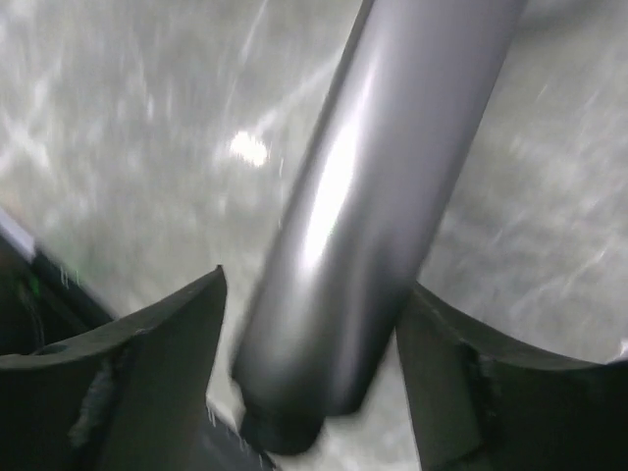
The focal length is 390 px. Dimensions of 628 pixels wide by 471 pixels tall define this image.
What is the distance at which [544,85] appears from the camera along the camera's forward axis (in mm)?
151

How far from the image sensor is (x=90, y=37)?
0.686ft

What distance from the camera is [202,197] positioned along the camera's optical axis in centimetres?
20.4

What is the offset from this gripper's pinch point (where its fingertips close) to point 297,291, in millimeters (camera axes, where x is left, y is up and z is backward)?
(2, 1, 32)

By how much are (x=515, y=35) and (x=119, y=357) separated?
172mm

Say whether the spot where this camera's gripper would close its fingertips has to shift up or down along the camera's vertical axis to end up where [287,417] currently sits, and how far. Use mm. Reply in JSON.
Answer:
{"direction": "down", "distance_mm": 39}

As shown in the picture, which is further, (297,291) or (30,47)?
(30,47)

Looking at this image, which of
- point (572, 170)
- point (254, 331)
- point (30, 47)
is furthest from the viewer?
point (30, 47)

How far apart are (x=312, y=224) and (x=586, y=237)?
116 millimetres

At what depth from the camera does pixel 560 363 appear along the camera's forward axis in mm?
65

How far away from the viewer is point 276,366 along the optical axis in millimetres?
119

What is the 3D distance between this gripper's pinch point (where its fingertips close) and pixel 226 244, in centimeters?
7.2

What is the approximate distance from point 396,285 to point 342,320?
20 mm

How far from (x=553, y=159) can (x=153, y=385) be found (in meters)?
0.161

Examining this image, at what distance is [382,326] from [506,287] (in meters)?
0.077

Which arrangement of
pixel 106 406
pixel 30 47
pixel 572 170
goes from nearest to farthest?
pixel 106 406
pixel 572 170
pixel 30 47

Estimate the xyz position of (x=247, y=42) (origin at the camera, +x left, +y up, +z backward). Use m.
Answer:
(0.035, 0.091, -0.183)

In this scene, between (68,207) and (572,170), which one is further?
(68,207)

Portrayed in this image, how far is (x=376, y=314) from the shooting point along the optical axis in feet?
0.389

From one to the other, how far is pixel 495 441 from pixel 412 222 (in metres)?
0.064

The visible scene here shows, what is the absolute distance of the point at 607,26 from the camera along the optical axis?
14.2 centimetres

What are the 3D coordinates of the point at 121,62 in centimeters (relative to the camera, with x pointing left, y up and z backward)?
(10.8, 9.2, -20.6)

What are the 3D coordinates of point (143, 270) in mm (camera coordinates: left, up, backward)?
(103, -21, -224)

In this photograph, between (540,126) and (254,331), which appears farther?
(540,126)

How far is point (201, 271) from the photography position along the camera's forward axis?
0.694 ft

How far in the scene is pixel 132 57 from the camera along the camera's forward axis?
0.203 meters

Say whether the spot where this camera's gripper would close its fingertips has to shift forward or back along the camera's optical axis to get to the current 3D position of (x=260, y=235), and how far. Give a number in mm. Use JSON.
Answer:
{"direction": "forward", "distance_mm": 48}
